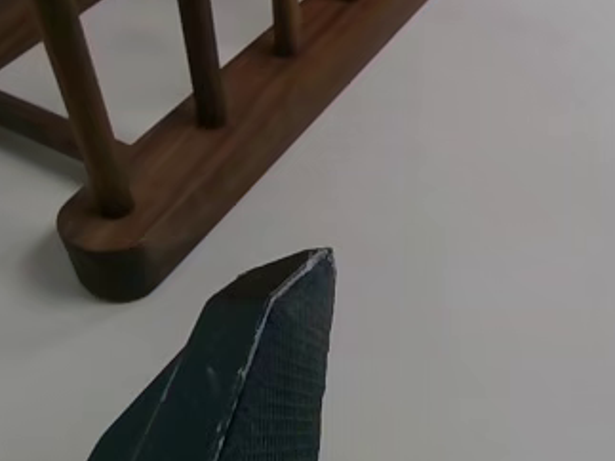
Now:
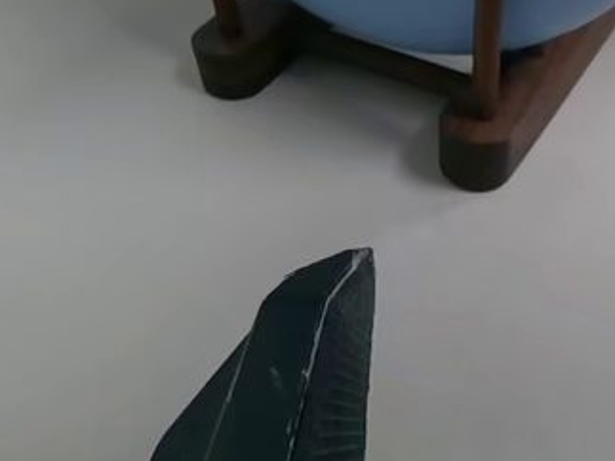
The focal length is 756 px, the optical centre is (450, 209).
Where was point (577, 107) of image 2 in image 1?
[334, 133]
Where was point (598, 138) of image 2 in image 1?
[357, 168]
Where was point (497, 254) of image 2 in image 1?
hidden
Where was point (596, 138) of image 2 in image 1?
[354, 168]
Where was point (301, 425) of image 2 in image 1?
on the gripper
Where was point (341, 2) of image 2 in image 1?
moved
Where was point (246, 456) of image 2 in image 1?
on the gripper
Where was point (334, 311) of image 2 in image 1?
on the gripper
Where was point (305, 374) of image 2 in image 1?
on the gripper
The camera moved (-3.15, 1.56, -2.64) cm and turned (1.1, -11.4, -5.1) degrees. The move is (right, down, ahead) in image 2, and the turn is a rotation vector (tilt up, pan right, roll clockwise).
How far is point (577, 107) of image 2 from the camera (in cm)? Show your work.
In image 1: (334, 133)
Lens distortion: small
Corrected for the turn = (334, 133) rotated by (-1.1, 11.4, 5.1) degrees = (492, 145)
Disparity in x = 492 - 577 = -85 px
Pixels from centre = 492 - 450 = 42 px
Depth = (focal length * move right - pixels from centre * move ahead) / disparity = (756 * (-3.15) - 42 * (-2.64)) / (-85) = (-2381.4 - (-110.88)) / (-85) = -2270.52 / (-85) = 26.7 cm
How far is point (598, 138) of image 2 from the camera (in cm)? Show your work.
In image 1: (357, 168)
Lens distortion: small
Corrected for the turn = (357, 168) rotated by (-1.1, 11.4, 5.1) degrees = (511, 181)
Disparity in x = 511 - 598 = -87 px
Pixels from centre = 511 - 450 = 61 px
Depth = (focal length * move right - pixels from centre * move ahead) / disparity = (756 * (-3.15) - 61 * (-2.64)) / (-87) = (-2381.4 - (-161.04)) / (-87) = -2220.36 / (-87) = 25.5 cm
